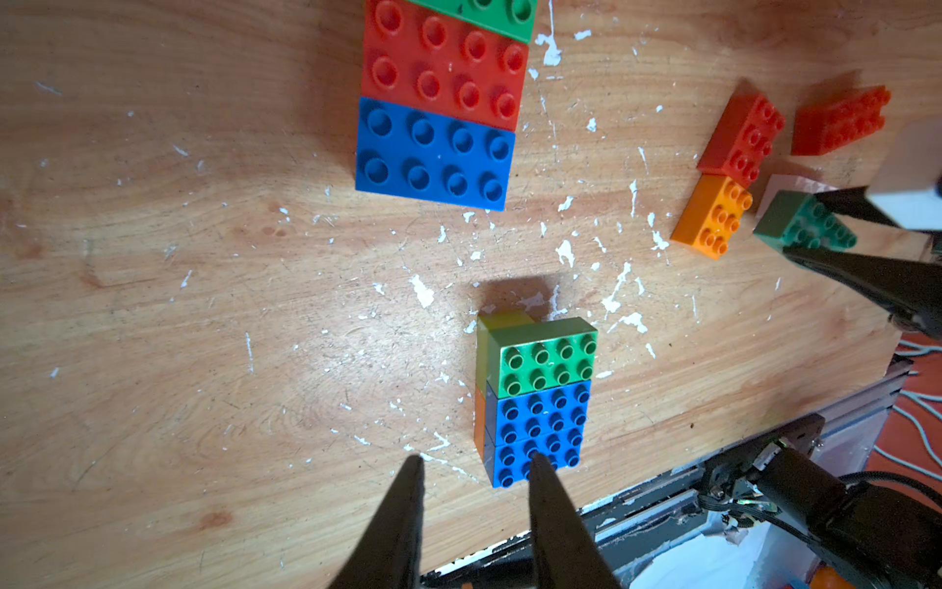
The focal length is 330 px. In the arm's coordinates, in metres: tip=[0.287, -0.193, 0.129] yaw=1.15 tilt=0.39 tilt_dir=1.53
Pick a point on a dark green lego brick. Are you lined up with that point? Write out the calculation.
Dark green lego brick: pixel (541, 357)
Where the gripper would land: (407, 316)
Gap right in the image ≈ 0.066 m
Gap up in the image ≈ -0.016 m
Image right, in the arm's axes = (cos(yaw), sin(yaw)) = (cos(1.15), sin(1.15)) = (0.408, 0.913)
Image up, in the arm's axes = (-sin(yaw), cos(yaw)) = (-0.913, 0.408)
Move = gap right × image right + gap up × image up = 0.066 × (0.408, 0.913) + (-0.016) × (-0.913, 0.408) = (0.042, 0.054) m
New position = tip + move = (0.287, -0.193) + (0.042, 0.054) = (0.329, -0.139) m
Distance to move = √(0.042² + 0.054²) = 0.068 m
Lined up (within 0.02 m)? 0.068 ≥ 0.02, so no
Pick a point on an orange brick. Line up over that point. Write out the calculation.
Orange brick: pixel (708, 224)
Where the gripper would land: (407, 316)
Gap right in the image ≈ 0.205 m
Gap up in the image ≈ 0.043 m
Image right, in the arm's axes = (cos(yaw), sin(yaw)) = (cos(1.15), sin(1.15)) = (0.408, 0.913)
Image up, in the arm's axes = (-sin(yaw), cos(yaw)) = (-0.913, 0.408)
Move = gap right × image right + gap up × image up = 0.205 × (0.408, 0.913) + 0.043 × (-0.913, 0.408) = (0.044, 0.205) m
New position = tip + move = (0.287, -0.193) + (0.044, 0.205) = (0.331, 0.012) m
Distance to move = √(0.044² + 0.205²) = 0.210 m
Lined up to begin with (within 0.02 m)? 0.210 ≥ 0.02, so no
